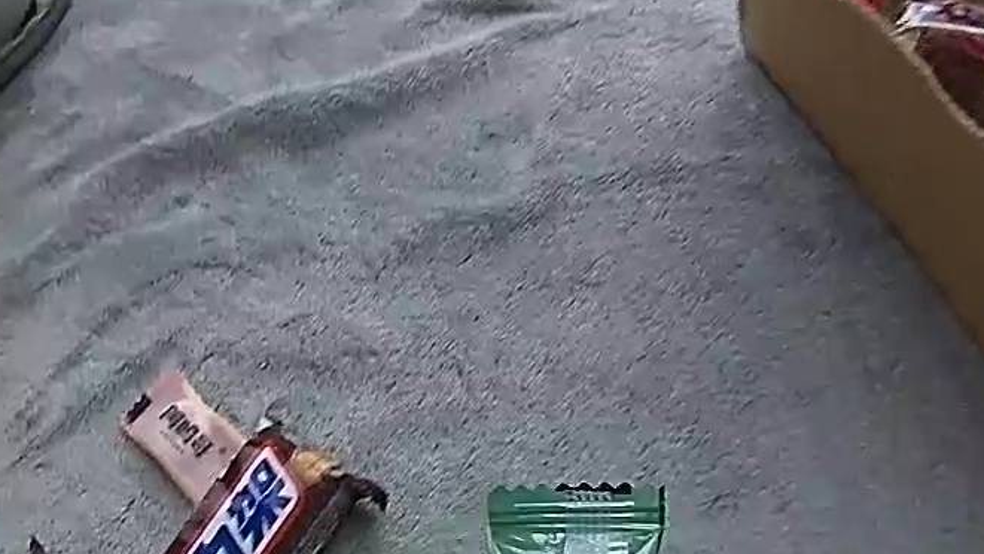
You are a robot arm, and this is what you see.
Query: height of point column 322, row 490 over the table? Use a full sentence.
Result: Relative to the table, the height of point column 322, row 490 is 1.7 centimetres.
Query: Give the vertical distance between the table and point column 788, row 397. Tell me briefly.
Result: Point column 788, row 397 is 0.0 centimetres above the table.
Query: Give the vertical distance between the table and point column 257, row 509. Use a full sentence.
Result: Relative to the table, the height of point column 257, row 509 is 1.9 centimetres.
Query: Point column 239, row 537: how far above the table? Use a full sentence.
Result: Relative to the table, the height of point column 239, row 537 is 1.9 centimetres.
